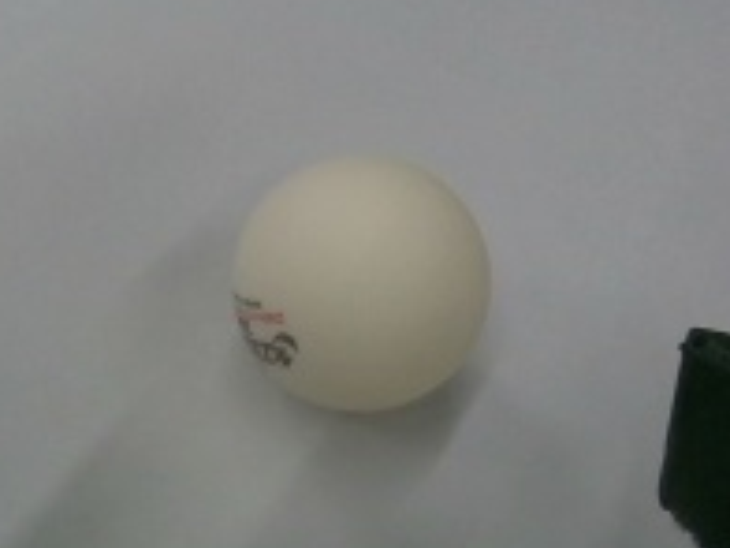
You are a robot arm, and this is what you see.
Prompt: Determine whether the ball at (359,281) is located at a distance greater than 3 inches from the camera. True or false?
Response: true

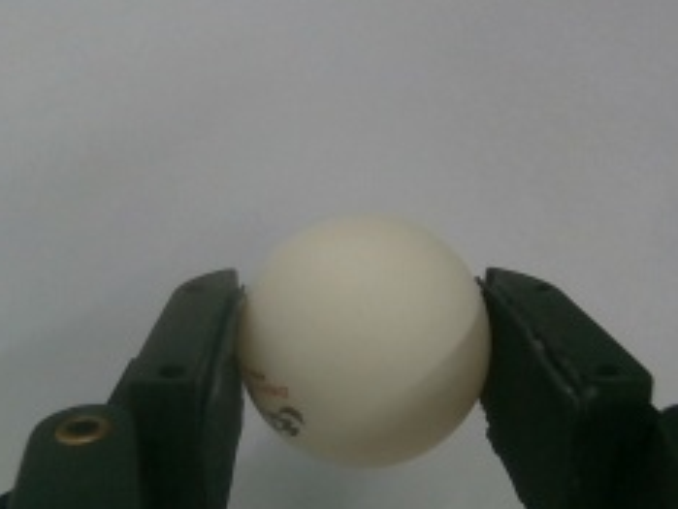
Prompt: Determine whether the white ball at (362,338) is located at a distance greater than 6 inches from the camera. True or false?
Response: false

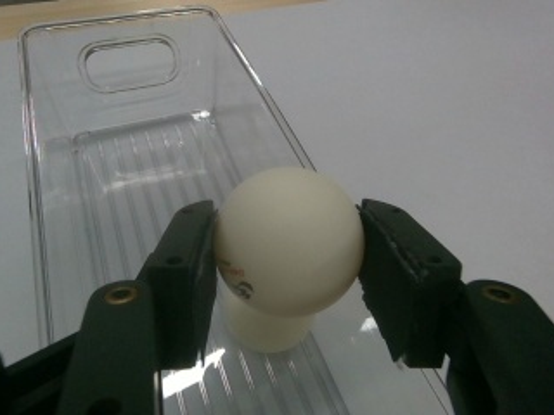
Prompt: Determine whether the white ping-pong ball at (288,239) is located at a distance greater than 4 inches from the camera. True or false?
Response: false

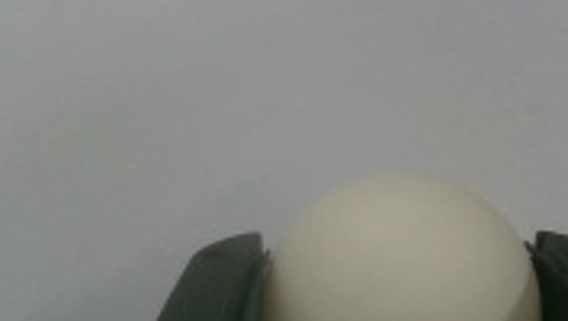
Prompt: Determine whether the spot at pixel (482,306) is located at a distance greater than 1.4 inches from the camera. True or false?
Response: true

